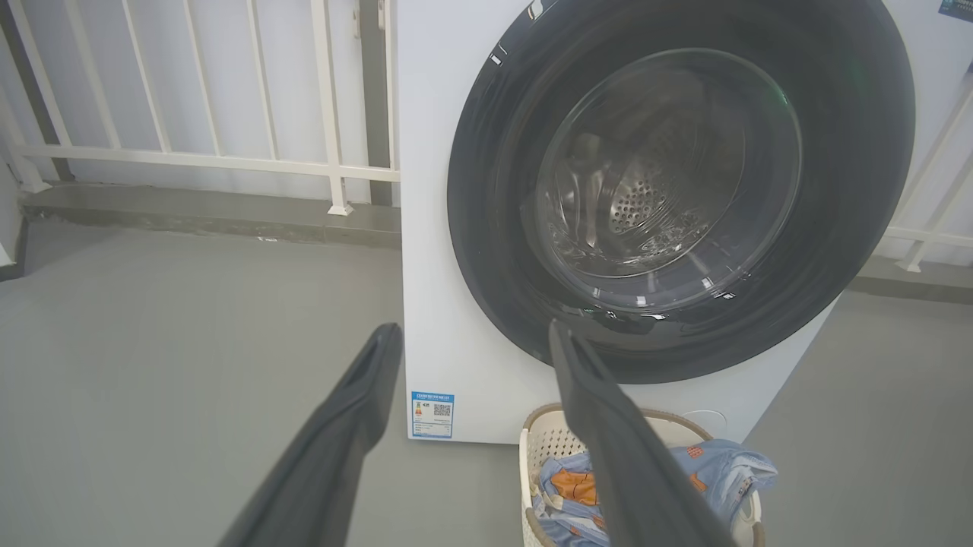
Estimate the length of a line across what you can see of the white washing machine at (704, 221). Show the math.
Real span ≈ 51.6 cm
Opposite edges: (402, 221), (887, 221)
Apparent span = 887 - 402 = 485 px
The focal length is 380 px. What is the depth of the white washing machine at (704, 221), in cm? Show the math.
Distance = focal length · real span / apparent span = 380 · 51.6 / 485 = 40.4 cm
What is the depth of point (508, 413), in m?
0.58
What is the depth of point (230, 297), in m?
0.93
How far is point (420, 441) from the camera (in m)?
0.63
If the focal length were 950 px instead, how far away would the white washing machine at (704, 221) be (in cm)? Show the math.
Distance = focal length · real span / apparent span = 950 · 51.6 / 485 = 101.1 cm
